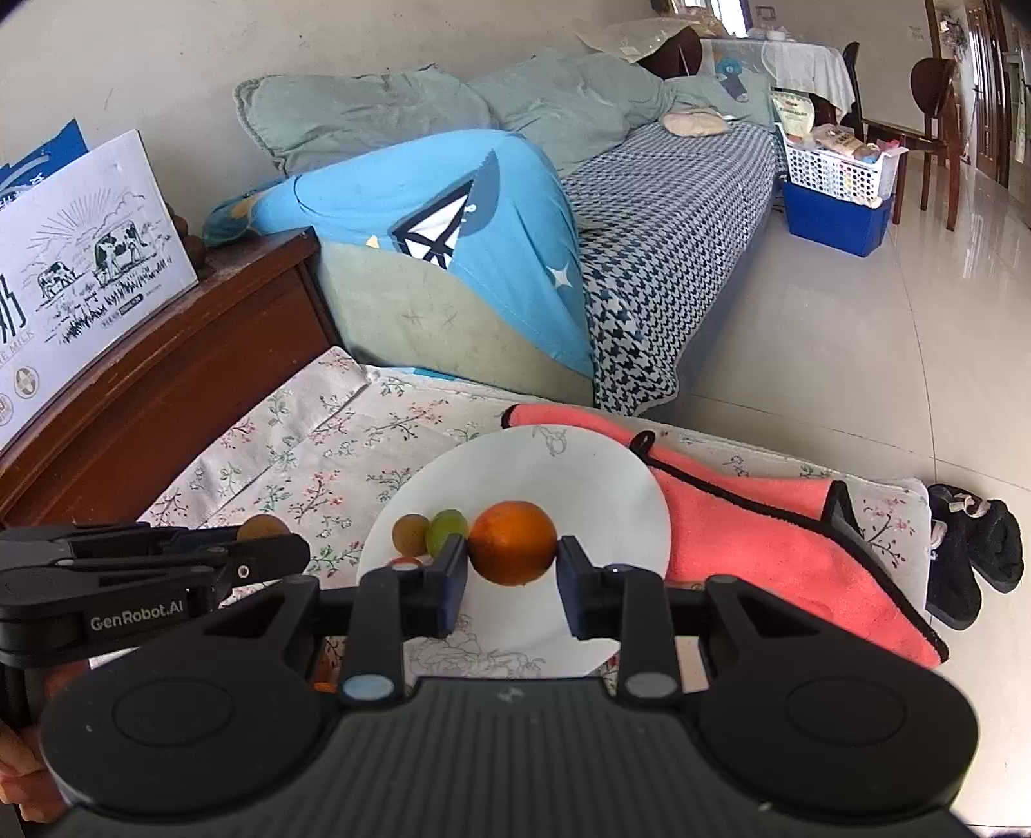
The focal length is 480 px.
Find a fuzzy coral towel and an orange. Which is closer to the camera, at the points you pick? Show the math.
Fuzzy coral towel: pixel (789, 536), depth ≈ 21.9 cm
Orange: pixel (513, 539), depth ≈ 13.6 cm
Depths: 13.6 < 21.9
Closer: orange
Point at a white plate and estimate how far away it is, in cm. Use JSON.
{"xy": [599, 496], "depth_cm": 30.9}
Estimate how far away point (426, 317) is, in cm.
47.5
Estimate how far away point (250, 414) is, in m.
0.46
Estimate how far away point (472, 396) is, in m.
0.47
